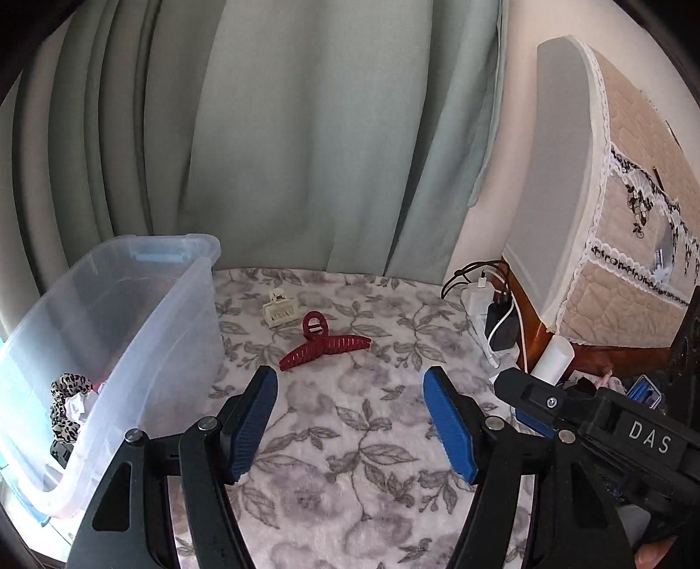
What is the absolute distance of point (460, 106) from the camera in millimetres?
323

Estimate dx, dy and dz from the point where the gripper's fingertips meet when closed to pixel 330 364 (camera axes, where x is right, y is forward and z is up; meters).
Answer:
(-0.024, 0.219, -0.050)

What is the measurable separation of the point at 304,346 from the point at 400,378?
13.2 centimetres

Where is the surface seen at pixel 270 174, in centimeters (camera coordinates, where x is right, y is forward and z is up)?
(-12.5, 38.7, 20.2)

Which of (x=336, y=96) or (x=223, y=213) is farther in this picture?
(x=223, y=213)

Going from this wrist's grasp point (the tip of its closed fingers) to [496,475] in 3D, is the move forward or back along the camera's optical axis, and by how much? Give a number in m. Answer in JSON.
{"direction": "back", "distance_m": 0.081}

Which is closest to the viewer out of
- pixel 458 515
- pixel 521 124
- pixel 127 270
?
pixel 458 515

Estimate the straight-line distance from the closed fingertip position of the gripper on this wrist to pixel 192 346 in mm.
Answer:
188

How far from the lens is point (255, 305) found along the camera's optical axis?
431mm

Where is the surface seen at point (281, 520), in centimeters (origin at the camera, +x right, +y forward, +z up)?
(-6.3, 18.4, -20.5)

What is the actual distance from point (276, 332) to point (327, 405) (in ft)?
0.472

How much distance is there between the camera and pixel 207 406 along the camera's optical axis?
273 millimetres

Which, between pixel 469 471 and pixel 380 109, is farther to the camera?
pixel 380 109

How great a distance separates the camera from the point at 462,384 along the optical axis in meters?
0.335

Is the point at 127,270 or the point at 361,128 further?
the point at 361,128

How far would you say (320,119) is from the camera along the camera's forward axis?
0.339 meters

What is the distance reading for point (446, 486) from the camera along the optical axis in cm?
22.0

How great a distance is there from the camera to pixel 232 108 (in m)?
0.307

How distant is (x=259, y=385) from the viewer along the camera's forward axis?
0.332 feet

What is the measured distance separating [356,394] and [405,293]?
0.242m

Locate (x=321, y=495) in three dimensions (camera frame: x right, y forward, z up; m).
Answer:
(-0.026, 0.211, -0.189)

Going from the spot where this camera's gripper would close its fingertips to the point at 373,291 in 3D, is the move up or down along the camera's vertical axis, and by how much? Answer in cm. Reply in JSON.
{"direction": "up", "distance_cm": 5.2}

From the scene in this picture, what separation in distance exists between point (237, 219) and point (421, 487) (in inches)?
18.94

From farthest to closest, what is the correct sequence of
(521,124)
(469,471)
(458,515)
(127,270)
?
(521,124) > (127,270) > (458,515) > (469,471)

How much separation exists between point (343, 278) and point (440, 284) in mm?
200

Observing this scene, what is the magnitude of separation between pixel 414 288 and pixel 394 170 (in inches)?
8.93

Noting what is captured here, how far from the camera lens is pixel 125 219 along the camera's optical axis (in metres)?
0.347
